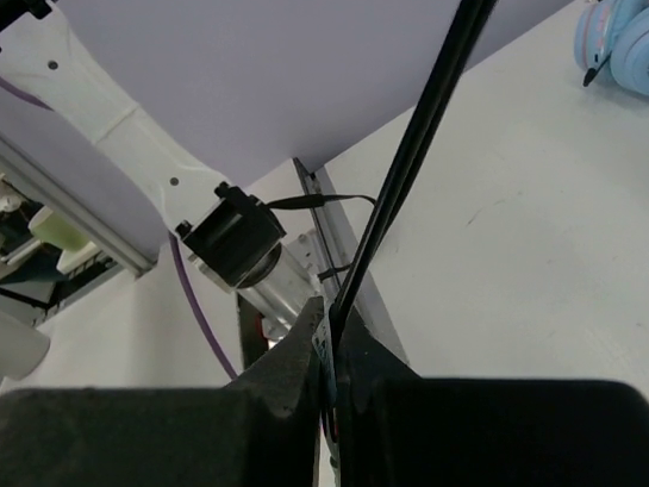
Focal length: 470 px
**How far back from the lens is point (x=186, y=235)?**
39.3 cm

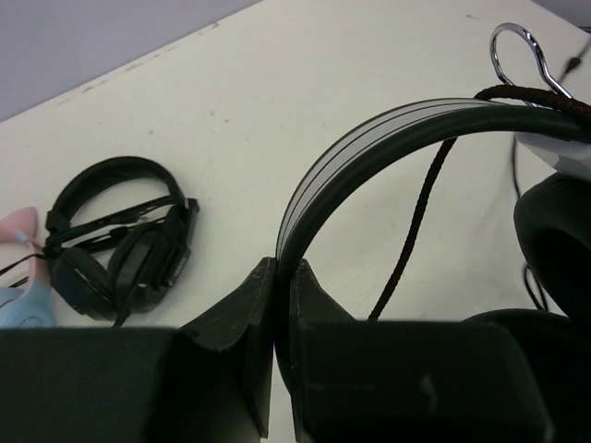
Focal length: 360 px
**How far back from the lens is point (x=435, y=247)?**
40.1 cm

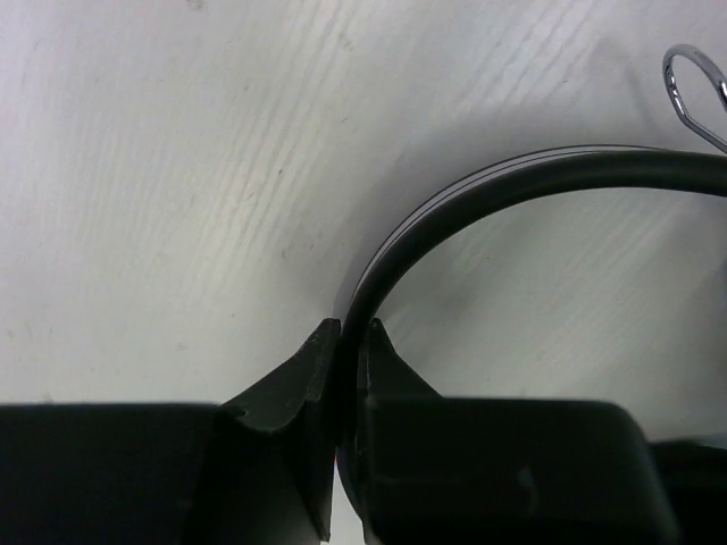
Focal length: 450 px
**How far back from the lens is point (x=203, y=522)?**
3.7 cm

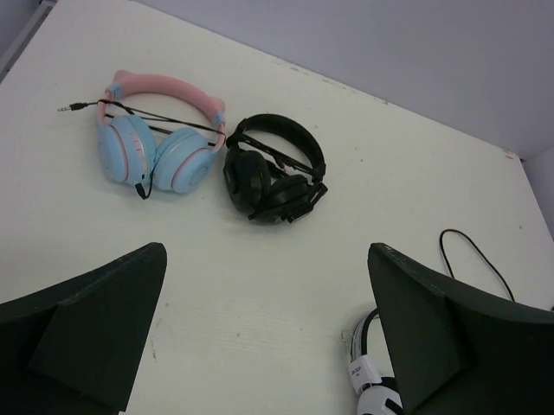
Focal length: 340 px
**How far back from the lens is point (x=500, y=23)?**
61.4 cm

